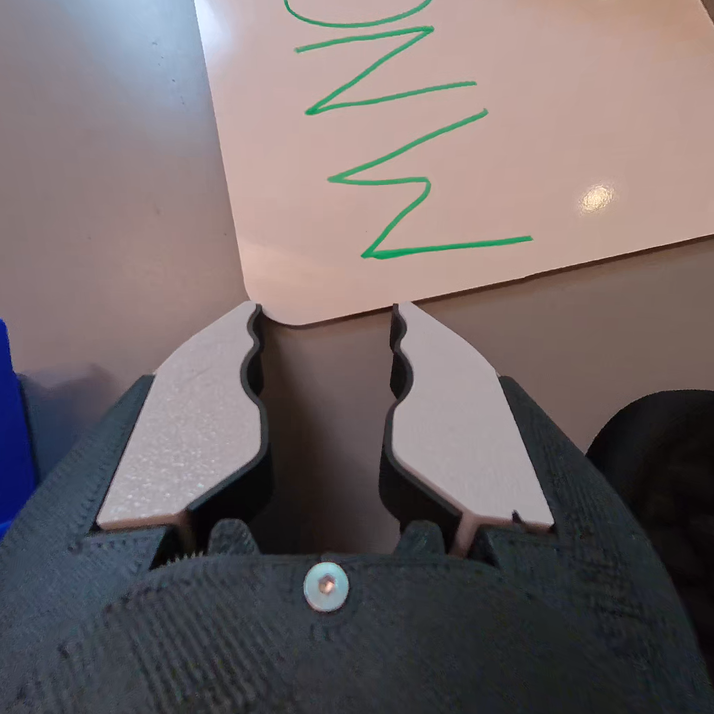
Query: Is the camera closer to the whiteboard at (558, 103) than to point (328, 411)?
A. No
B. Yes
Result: A
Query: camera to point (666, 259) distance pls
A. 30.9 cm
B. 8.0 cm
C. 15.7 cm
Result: C
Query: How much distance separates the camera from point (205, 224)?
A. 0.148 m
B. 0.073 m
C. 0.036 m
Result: A
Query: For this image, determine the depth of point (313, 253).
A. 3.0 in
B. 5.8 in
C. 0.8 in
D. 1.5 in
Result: B
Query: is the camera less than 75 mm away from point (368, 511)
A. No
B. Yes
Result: A
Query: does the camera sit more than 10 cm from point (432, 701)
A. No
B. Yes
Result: A
